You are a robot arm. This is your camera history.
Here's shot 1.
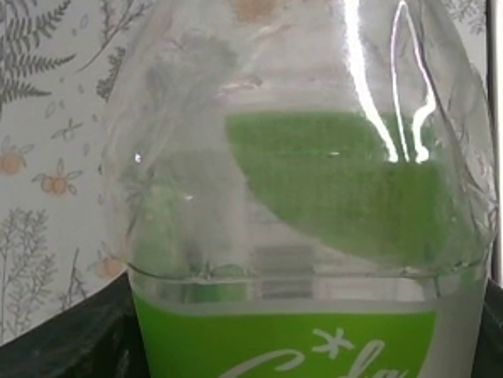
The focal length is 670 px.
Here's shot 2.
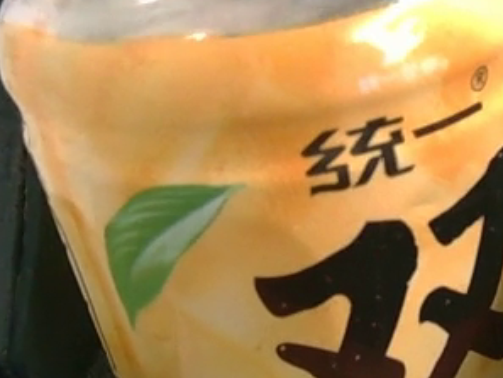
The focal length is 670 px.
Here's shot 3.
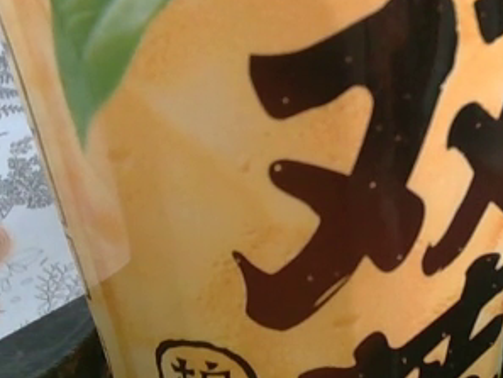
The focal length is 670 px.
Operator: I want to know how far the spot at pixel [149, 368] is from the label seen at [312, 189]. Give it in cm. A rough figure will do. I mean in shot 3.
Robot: 3
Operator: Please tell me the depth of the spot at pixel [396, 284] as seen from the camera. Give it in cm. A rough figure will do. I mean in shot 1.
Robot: 8
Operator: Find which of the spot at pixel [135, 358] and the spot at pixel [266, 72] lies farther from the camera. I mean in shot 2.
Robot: spot at pixel [135, 358]
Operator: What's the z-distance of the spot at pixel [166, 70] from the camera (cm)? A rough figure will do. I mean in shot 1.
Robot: 9
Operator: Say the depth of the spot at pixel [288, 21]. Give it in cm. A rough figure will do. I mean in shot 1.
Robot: 8
